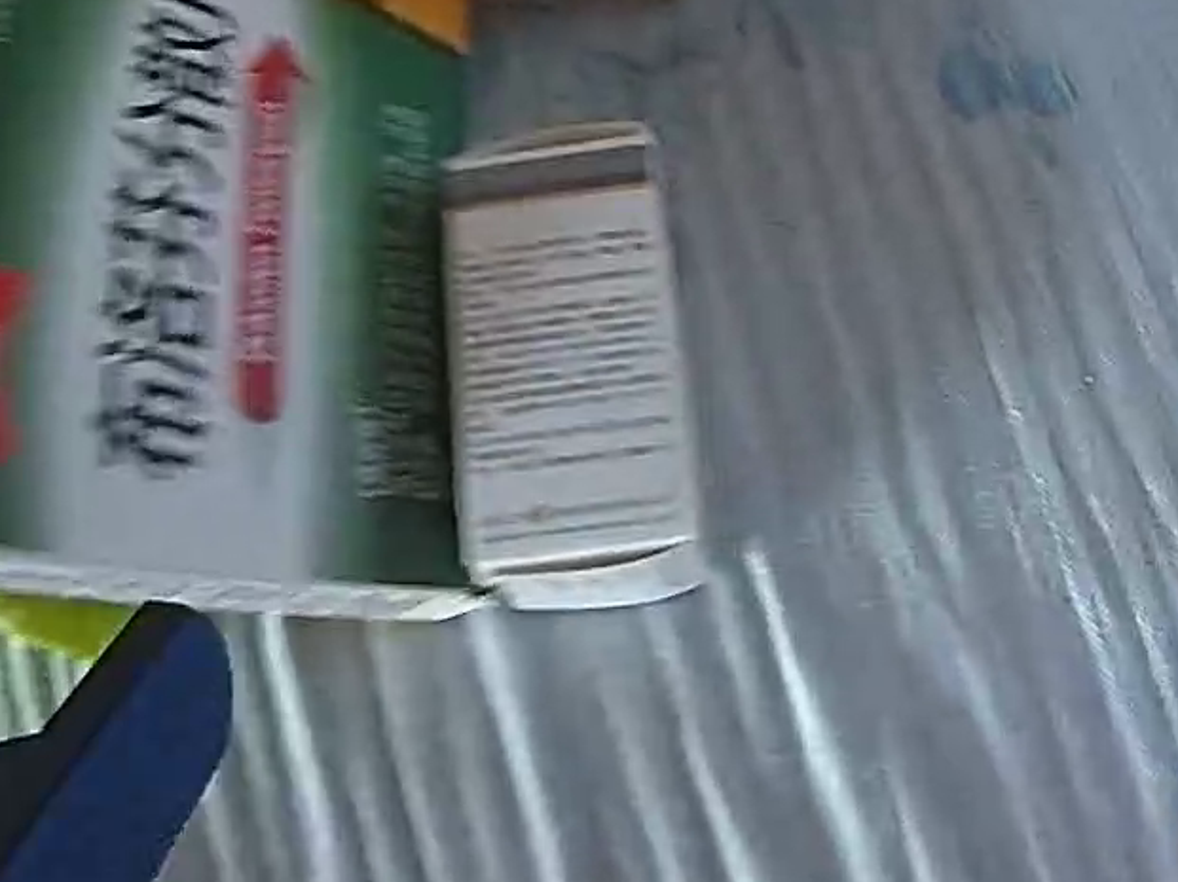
Across, is the small white box at pixel (566, 367) bigger than 1 centimeter?
yes

Next, the distance between the large green box at pixel (196, 291) and the small white box at pixel (566, 367).
5.0 centimeters

